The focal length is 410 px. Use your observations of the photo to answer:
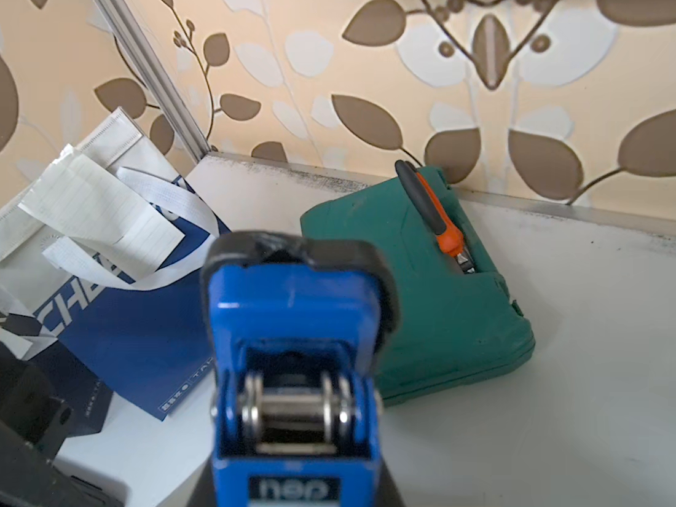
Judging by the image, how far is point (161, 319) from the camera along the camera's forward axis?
42.8cm

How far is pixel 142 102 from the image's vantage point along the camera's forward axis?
0.735 m

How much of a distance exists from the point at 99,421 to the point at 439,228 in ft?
1.500

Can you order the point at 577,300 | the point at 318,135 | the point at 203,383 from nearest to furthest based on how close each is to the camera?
the point at 577,300
the point at 203,383
the point at 318,135

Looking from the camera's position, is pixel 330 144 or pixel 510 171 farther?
pixel 330 144

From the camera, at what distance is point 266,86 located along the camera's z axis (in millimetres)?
620

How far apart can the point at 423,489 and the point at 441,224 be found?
0.746ft

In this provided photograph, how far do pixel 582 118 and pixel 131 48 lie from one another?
692 mm

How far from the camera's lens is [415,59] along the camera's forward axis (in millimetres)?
472

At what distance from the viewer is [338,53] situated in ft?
1.686

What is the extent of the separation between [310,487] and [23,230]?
37.6 cm

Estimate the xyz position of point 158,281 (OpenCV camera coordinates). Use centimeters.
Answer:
(-18.6, 2.6, 40.8)

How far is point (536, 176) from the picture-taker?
0.513 m

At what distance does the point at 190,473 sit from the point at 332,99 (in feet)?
1.528

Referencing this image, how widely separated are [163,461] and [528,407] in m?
0.369

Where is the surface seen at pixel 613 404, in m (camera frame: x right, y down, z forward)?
(0.219, 0.112, 0.375)

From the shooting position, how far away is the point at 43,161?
61.4 centimetres

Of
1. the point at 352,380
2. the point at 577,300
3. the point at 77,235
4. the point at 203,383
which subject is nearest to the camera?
the point at 352,380

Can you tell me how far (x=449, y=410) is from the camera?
403mm

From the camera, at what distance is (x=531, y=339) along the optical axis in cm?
38.0

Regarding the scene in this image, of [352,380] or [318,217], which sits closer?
[352,380]

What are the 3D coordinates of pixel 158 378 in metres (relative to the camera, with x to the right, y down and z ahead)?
(-0.194, 0.124, 0.429)

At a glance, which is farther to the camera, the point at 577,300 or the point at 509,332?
the point at 577,300
